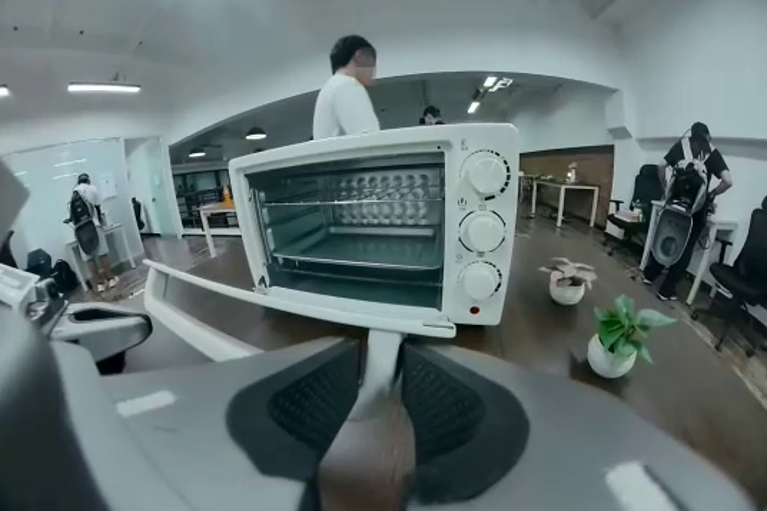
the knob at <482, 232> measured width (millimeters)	49
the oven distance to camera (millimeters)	528
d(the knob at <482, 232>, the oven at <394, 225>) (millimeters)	316
